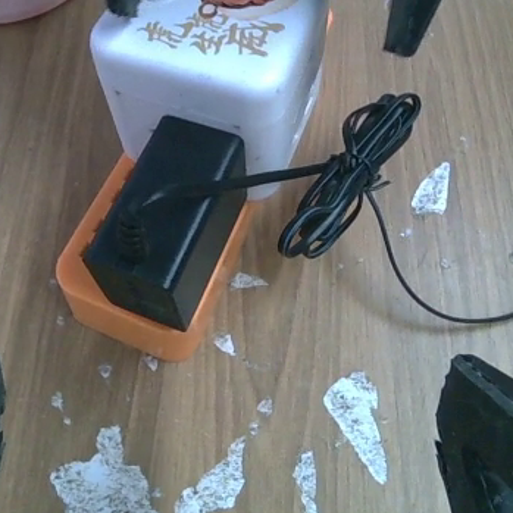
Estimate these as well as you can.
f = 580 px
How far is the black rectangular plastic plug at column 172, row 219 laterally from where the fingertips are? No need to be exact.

1 cm left, more or less.

